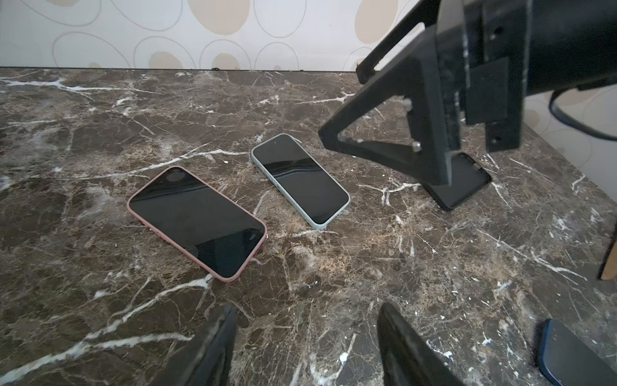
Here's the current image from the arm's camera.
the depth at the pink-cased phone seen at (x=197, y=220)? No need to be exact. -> ~25 cm
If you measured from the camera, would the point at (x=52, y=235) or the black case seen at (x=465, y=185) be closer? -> the point at (x=52, y=235)
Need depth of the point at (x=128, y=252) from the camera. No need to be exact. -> ~23 cm
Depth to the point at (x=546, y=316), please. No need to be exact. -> ~28 cm
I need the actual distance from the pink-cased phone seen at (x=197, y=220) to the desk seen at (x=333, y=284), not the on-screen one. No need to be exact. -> ~17 cm
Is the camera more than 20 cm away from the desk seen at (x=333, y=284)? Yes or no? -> yes
